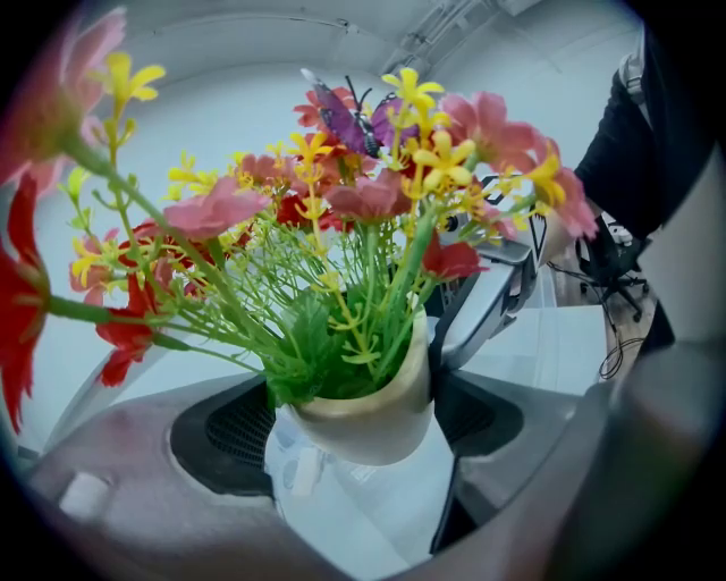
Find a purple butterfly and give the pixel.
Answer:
[347,120]

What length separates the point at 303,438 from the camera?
0.450m

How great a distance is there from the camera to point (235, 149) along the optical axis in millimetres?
622

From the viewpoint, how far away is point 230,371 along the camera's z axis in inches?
26.55

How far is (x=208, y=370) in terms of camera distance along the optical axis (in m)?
0.627
